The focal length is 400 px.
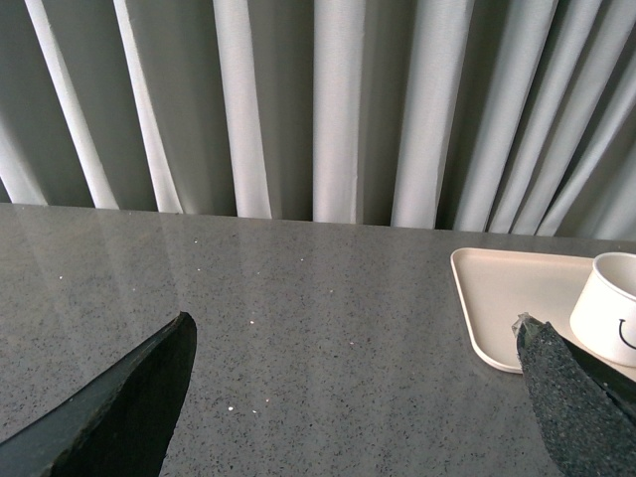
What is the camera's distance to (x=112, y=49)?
0.566m

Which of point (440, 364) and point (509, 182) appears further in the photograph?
point (509, 182)

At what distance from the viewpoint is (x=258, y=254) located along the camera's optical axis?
57.4 cm

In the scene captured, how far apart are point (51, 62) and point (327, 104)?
1.267ft

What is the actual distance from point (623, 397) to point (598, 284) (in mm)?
394

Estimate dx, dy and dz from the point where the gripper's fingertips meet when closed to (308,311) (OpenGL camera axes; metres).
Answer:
(-0.019, -0.058, -0.369)

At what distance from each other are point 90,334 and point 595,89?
67.1 cm

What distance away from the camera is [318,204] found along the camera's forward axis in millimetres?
657

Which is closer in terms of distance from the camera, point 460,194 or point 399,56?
point 399,56

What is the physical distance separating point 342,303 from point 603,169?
0.449m

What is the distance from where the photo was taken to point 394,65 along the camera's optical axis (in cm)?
54.3

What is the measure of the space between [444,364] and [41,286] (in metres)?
0.505

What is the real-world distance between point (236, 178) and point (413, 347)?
0.385 m

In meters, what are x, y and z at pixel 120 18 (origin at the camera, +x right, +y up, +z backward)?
(-0.246, 0.283, -0.491)

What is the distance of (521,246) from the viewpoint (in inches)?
23.73

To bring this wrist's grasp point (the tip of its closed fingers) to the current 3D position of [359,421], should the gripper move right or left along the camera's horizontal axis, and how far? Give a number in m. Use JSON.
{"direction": "right", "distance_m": 0.028}

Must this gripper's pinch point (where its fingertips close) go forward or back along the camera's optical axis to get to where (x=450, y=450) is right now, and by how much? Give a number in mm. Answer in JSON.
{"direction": "forward", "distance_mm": 226}

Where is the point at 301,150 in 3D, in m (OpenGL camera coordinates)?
(-0.025, 0.149, -0.631)

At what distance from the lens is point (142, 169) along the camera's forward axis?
2.248 ft

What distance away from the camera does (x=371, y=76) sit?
0.528 metres

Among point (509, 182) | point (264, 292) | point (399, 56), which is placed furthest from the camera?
point (509, 182)

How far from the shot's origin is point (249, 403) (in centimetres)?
36.3

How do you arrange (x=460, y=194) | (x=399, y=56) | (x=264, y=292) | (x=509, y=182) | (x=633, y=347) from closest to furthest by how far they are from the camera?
(x=633, y=347), (x=264, y=292), (x=399, y=56), (x=509, y=182), (x=460, y=194)

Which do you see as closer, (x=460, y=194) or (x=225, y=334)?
(x=225, y=334)

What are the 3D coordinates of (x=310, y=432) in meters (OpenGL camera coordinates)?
(-0.006, -0.162, -0.339)

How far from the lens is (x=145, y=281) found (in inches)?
20.43

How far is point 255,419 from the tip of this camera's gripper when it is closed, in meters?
0.288
